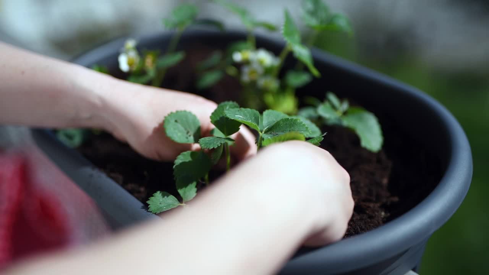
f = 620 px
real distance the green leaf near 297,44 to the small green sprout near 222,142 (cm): 16
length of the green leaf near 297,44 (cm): 7
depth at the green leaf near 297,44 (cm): 61
